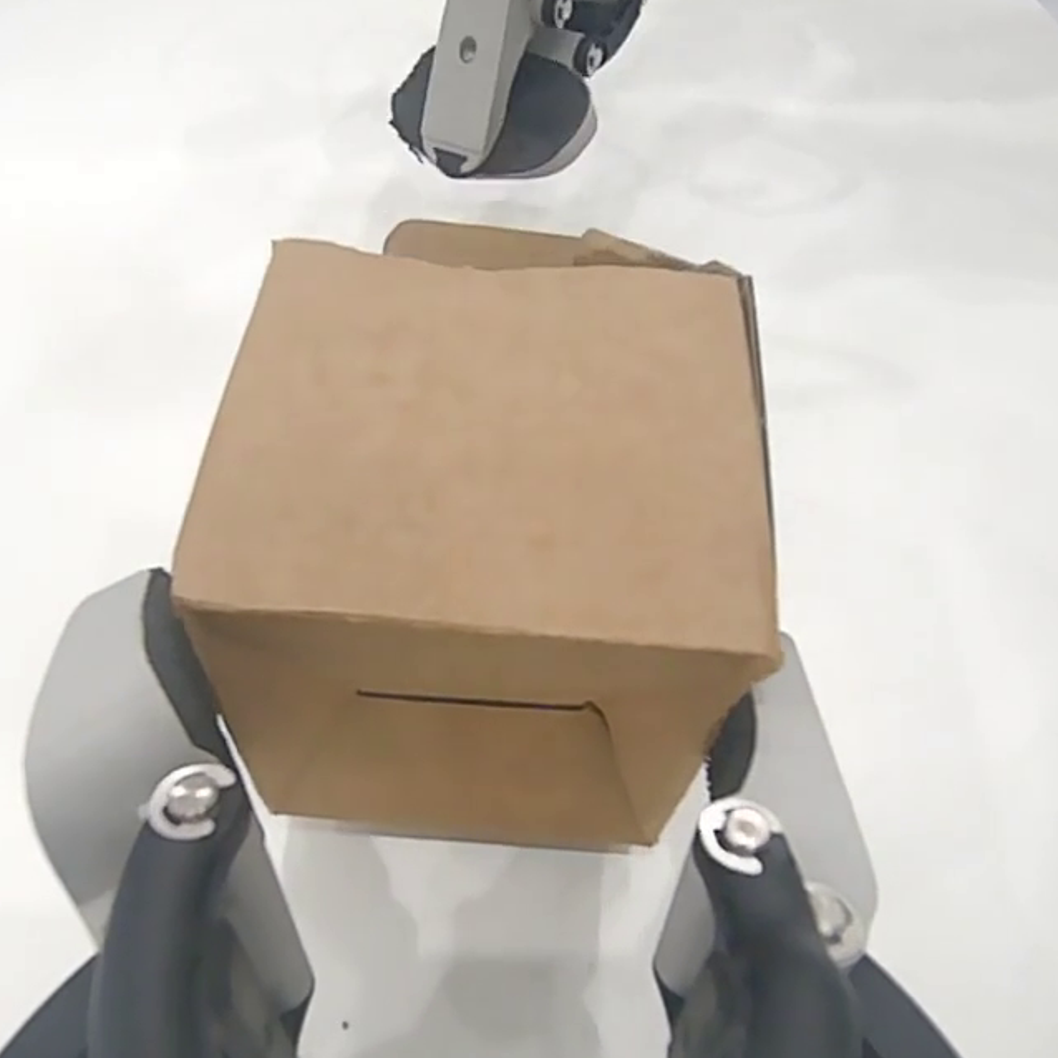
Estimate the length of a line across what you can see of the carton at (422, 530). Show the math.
True size ≈ 7.6 cm
Endpoints: (187, 513), (775, 556)
Size in the image = √((775 − 187)² + (556 − 513)²) = 590 px
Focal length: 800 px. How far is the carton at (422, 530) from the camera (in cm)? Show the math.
Distance from the camera = focal length × true size / size in the image = 800 × 7.6 / 590 = 10.3 cm
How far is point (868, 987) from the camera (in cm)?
8.4
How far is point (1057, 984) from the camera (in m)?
0.154
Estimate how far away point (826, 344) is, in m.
0.258
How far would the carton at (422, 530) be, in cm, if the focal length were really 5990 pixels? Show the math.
Distance from the camera = focal length × true size / size in the image = 5990 × 7.6 / 590 = 77.2 cm
